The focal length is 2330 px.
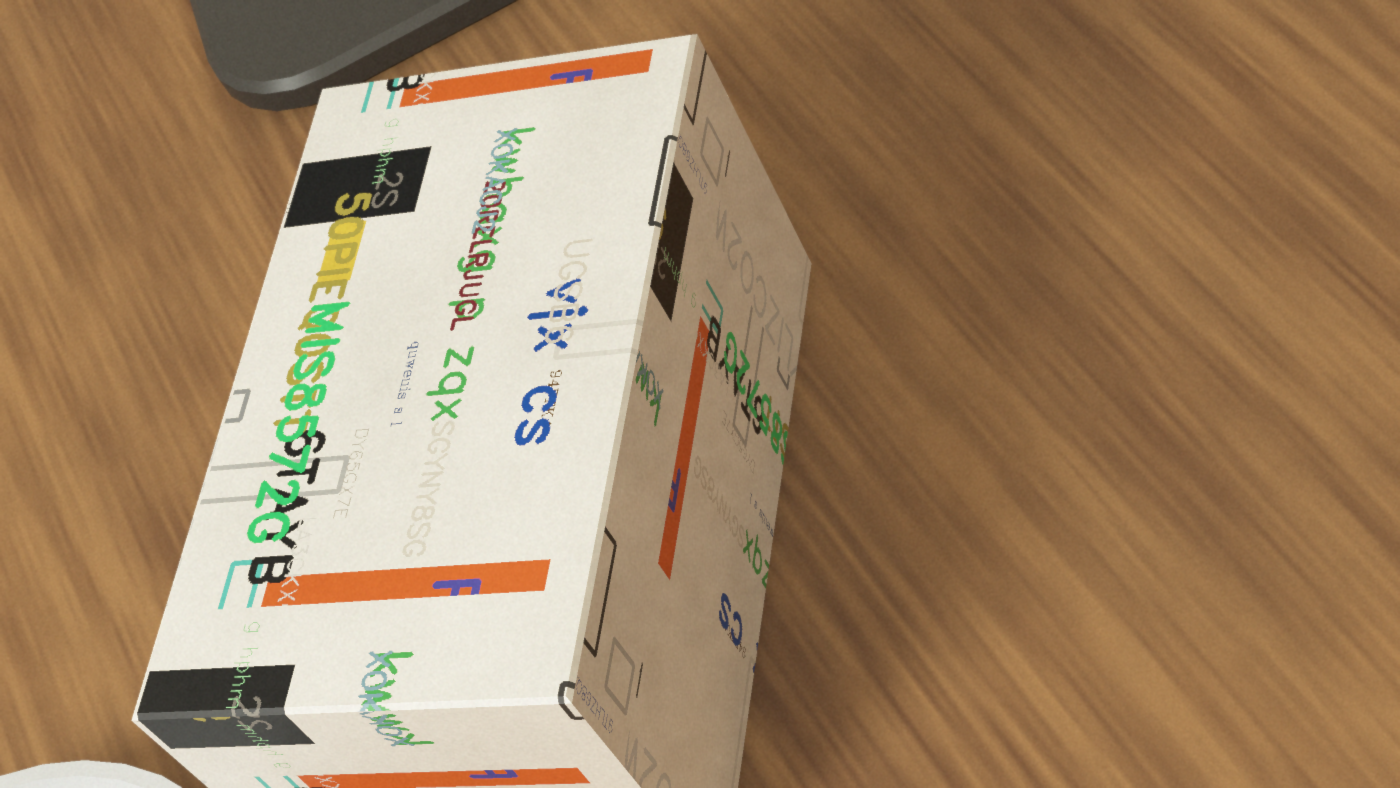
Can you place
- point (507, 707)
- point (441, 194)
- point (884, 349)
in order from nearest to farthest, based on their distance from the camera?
point (507, 707), point (441, 194), point (884, 349)

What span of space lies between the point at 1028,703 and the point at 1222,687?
3.2 centimetres

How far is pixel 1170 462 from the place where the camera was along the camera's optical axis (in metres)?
0.40

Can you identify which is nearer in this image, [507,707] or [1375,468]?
[507,707]

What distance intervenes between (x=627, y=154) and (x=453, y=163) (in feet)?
0.11

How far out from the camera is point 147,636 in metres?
0.46

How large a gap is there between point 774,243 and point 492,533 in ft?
0.34

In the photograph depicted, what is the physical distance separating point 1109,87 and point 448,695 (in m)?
0.19

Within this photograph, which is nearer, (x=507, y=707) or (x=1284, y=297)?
(x=507, y=707)

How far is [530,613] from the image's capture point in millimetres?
343

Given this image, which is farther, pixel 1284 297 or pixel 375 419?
pixel 1284 297

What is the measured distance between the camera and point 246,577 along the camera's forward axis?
36.6 cm

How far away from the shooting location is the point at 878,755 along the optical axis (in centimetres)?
38.7

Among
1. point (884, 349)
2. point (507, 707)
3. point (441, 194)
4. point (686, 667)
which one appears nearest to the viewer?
point (507, 707)

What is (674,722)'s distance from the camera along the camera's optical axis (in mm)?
368

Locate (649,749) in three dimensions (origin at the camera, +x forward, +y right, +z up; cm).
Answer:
(35.8, -0.8, -5.5)

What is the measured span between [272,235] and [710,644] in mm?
178

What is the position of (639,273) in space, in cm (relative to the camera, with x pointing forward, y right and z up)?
(37.5, -1.0, 1.9)

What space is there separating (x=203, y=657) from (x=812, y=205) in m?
0.16

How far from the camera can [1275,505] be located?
0.39 meters

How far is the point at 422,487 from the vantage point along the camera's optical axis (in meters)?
0.36

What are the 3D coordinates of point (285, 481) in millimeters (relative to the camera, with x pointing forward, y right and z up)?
(375, -67, -14)

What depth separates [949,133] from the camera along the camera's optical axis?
0.46 meters
